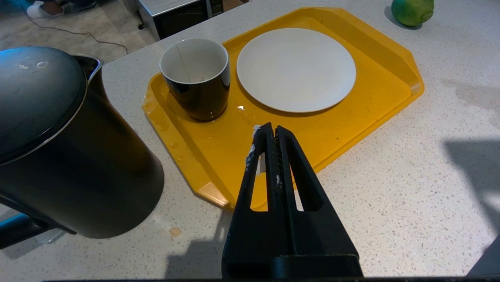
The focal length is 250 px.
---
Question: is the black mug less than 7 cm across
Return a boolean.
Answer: False

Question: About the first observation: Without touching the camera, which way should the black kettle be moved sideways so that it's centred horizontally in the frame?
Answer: Right

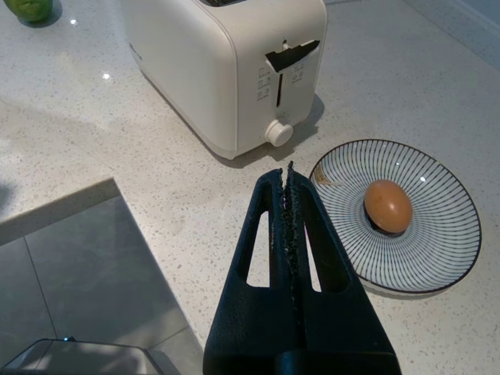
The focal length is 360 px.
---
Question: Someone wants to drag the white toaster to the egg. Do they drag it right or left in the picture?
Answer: Right

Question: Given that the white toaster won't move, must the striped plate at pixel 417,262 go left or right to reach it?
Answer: Left

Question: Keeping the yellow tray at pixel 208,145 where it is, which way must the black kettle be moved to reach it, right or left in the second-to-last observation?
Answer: Right

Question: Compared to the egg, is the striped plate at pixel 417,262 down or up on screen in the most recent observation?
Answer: Down

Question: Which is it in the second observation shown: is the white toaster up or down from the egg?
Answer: Up

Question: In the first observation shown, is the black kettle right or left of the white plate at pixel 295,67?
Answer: Left

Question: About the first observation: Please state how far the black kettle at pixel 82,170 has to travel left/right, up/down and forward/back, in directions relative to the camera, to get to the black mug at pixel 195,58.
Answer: 6.4 cm right, then 14.8 cm up, then 15.7 cm forward

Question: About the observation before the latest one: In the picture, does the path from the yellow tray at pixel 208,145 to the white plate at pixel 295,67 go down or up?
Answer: Up

